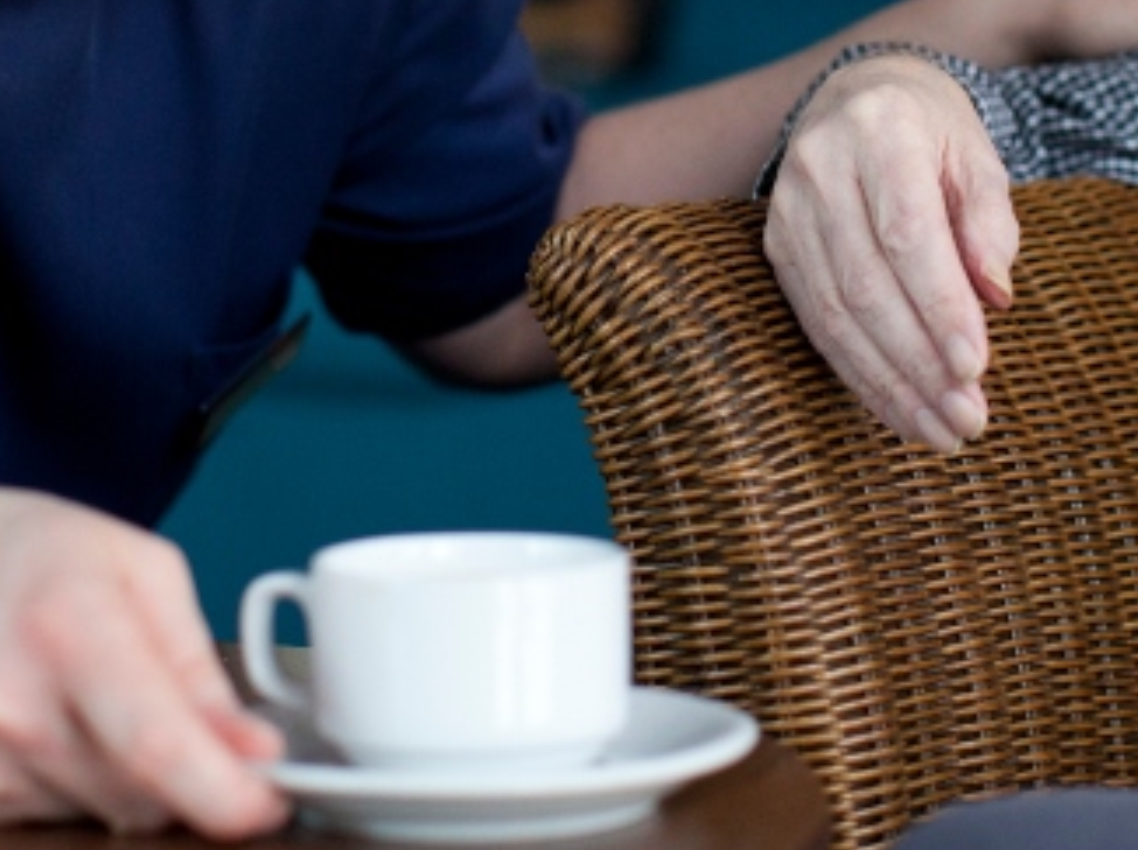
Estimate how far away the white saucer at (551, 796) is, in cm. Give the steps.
Edge pixels: (271, 772), (761, 738)
Actual size ≈ 12.5 cm
Size in pixels = √((761 - 271)² + (772 - 738)²) = 491 px
Focal length ≈ 3310 px
Distance = focal length · actual size / size in pixels = 3310 · 12.5 / 491 = 84.3 cm
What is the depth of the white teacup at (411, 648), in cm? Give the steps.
Edge pixels: (240, 643), (630, 643)
Actual size ≈ 10.0 cm
Size in pixels = 630 - 240 = 390 px
Distance = focal length · actual size / size in pixels = 3310 · 10.0 / 390 = 84.9 cm
